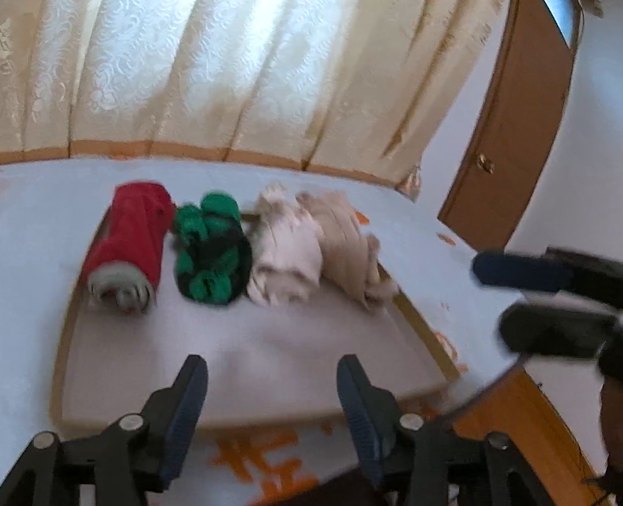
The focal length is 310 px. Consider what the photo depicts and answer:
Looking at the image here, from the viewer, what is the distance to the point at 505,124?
100.1cm

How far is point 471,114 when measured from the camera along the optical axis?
2.919 feet

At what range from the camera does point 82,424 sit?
0.337ft

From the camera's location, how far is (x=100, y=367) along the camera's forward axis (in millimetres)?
158

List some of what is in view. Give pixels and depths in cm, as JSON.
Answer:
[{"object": "shallow wood-edged drawer", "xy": [425, 338], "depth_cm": 27.7}, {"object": "beige roll", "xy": [349, 251], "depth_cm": 31.6}, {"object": "pale pink roll", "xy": [282, 254], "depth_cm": 26.1}, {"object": "red roll", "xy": [129, 246], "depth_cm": 20.1}]

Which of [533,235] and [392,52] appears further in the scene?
[533,235]

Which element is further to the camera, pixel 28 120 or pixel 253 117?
pixel 253 117

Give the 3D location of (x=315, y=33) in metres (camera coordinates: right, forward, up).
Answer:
(0.023, 0.483, 0.415)

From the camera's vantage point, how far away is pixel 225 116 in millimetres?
534

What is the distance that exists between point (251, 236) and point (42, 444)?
25.6 centimetres

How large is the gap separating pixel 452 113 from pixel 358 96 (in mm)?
428

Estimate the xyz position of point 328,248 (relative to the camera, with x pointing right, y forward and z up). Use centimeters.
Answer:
(1.8, 32.3, 0.5)

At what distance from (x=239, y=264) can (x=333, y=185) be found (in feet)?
1.51

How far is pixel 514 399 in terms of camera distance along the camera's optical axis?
4.034 feet

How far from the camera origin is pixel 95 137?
0.42 m

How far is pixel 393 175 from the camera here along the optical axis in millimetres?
813

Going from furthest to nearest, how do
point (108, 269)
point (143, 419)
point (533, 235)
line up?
point (533, 235)
point (108, 269)
point (143, 419)
